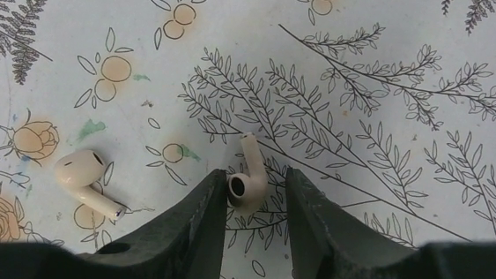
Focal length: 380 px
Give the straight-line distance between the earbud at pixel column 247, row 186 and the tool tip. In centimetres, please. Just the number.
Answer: 1.0
